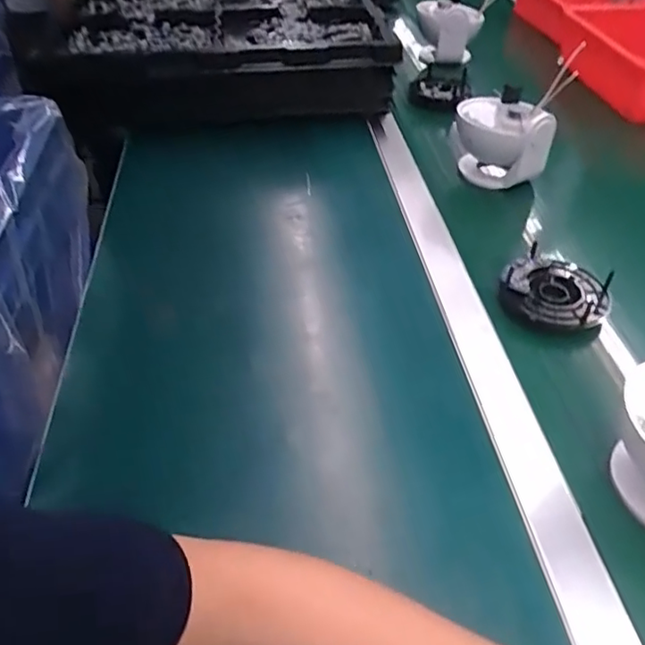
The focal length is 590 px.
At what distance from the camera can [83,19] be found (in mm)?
908

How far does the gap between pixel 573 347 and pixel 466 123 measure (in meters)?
0.311

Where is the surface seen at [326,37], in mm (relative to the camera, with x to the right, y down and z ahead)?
(6, -425, 874)

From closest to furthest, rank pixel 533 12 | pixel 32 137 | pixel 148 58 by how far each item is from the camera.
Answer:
pixel 32 137 → pixel 148 58 → pixel 533 12

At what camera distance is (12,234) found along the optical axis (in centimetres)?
48.4

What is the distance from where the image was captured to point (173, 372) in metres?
0.526

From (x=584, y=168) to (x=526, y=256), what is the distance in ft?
1.889

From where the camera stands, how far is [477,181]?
758 millimetres

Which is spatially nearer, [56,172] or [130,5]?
[56,172]

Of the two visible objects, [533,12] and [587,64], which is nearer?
[587,64]

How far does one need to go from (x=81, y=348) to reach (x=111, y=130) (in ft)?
1.849

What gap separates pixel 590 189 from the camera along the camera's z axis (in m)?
1.091

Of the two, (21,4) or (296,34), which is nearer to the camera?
(296,34)

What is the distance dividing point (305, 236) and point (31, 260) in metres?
0.284

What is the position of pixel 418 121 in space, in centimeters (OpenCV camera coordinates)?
(14.7, -30.8, 89.7)

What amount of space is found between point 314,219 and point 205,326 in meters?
0.203

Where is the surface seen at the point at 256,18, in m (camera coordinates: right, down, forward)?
(-0.099, -0.460, 0.886)

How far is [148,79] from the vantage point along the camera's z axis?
79.9 cm

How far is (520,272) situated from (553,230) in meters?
0.709

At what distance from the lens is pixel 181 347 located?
1.734 ft

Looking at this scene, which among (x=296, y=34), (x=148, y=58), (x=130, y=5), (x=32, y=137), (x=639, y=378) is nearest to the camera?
(x=639, y=378)

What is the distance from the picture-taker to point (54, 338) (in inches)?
21.63

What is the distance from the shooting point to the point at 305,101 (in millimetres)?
822
